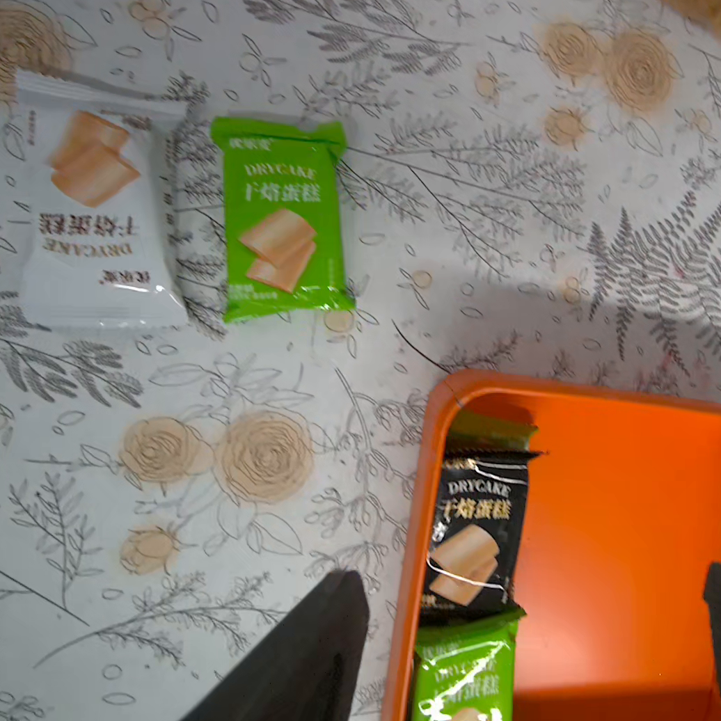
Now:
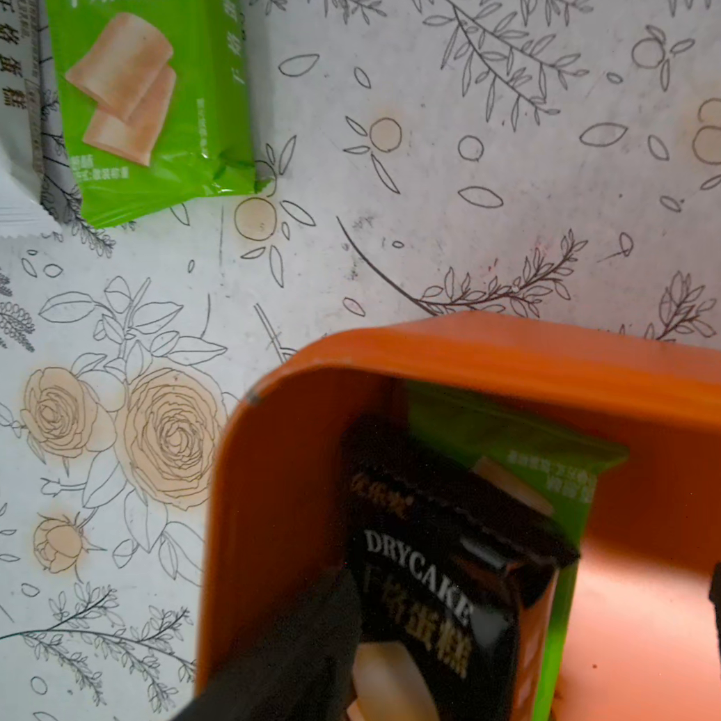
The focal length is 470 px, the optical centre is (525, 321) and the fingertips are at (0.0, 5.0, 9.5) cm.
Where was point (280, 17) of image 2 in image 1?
[362, 212]
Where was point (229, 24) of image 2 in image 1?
[340, 218]
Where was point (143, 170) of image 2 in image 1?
[287, 294]
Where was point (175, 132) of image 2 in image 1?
[311, 275]
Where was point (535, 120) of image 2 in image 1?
[498, 279]
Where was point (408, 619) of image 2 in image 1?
[476, 511]
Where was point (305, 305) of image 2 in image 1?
[370, 368]
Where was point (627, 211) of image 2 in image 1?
[538, 322]
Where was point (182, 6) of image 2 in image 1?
[323, 211]
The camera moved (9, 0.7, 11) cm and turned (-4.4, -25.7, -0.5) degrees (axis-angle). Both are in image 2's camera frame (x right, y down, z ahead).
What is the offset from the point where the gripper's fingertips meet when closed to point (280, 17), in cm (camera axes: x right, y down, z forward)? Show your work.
Match in image 1: (362, 212)
Lens distortion: small
With the camera's turn undone = (362, 212) rotated by (4.4, 25.7, 0.5) degrees = (579, 179)
Parallax in x = 579 − 280 = 299 px
Pixels from centre = 579 − 525 = 54 px
Depth = (focal length × move right − pixels from centre × move ahead) / parallax = (470 × 9 − 54 × 11) / 299 = (4230 − 594) / 299 = 3636 / 299 = 12.2 cm
Right of the camera ≈ -6.4 cm
Down from the camera ≈ -7.4 cm
From the fingertips = (right, down, depth) − fingertips = (-6.4, -7.4, 12.2) − (0.0, 5.0, 9.5) = (-6.4, -12.4, 2.7) cm
Between the fingers? no
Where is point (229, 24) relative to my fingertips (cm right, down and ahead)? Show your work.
Match in image 1: (340, 218)
Lens distortion: small
With the camera's turn undone = (340, 218) rotated by (4.4, 25.7, 0.5) degrees = (559, 187)
Parallax in x = 559 − 229 = 330 px
Pixels from centre = 559 − 525 = 34 px
Depth = (focal length × move right − pixels from centre × move ahead) / parallax = (470 × 9 − 34 × 11) / 330 = (4230 − 374) / 330 = 3856 / 330 = 11.7 cm
Right of the camera ≈ -7.4 cm
Down from the camera ≈ -6.9 cm
From the fingertips = (right, down, depth) − fingertips = (-7.4, -6.9, 11.7) − (0.0, 5.0, 9.5) = (-7.4, -11.9, 2.2) cm
Between the fingers? no
